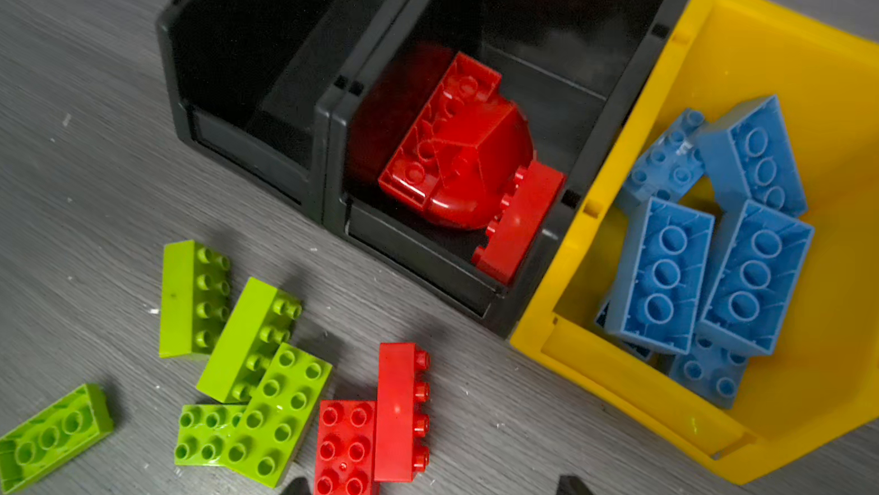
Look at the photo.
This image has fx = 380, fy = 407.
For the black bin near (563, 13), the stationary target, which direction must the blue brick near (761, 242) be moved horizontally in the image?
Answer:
Left.
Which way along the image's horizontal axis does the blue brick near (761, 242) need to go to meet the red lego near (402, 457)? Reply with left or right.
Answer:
Left.
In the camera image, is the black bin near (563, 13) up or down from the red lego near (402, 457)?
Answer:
Up.
